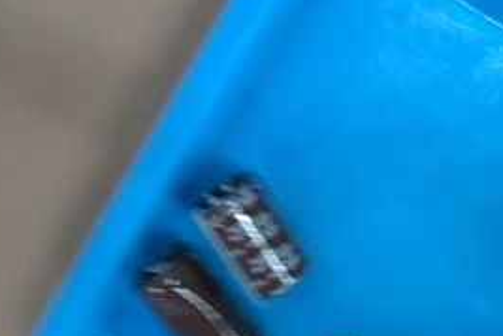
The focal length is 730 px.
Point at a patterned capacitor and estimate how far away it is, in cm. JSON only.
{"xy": [255, 231], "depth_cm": 29.3}
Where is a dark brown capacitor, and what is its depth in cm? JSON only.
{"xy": [206, 314], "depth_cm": 30.8}
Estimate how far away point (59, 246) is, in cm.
33.2
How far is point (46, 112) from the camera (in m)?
0.316
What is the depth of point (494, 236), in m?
0.311
